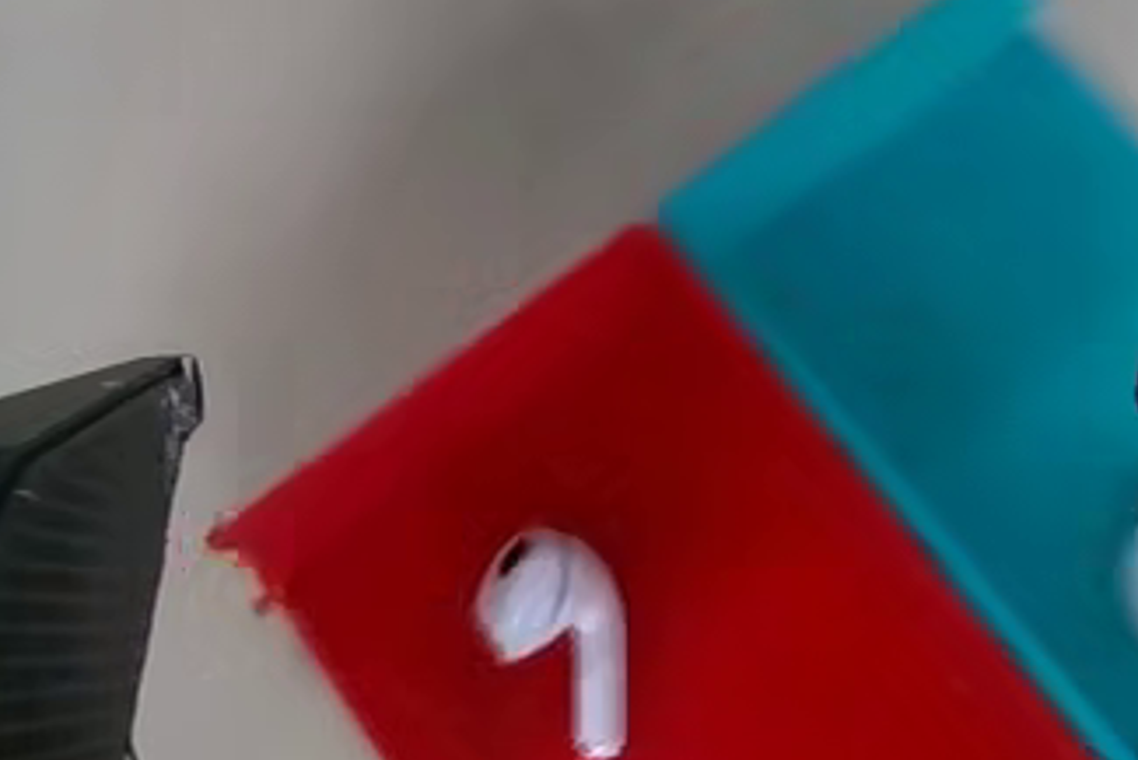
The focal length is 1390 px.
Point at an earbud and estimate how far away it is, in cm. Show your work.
Pixel: (547, 586)
Opposite edges: (498, 550), (625, 699)
Span in the image = sqrt((625 - 498)^2 + (699 - 550)^2) = 196 px
Real span: about 2.7 cm
Depth = focal length * real span / span in the image = 1390 * 2.7 / 196 = 19.1 cm
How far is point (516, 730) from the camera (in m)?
0.194
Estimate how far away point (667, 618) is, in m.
0.196
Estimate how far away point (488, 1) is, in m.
0.239
